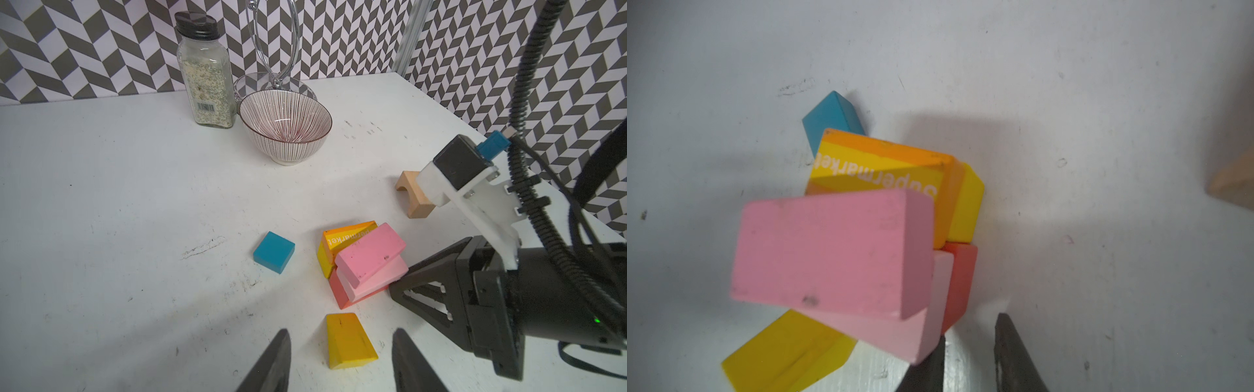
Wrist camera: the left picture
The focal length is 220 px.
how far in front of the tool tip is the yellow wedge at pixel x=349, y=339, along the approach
About 2.0 inches along the axis.
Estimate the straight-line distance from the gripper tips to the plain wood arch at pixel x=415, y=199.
9.2 inches from the fingertips.
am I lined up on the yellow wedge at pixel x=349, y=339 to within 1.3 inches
No
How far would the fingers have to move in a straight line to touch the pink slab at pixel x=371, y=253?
3.9 inches.
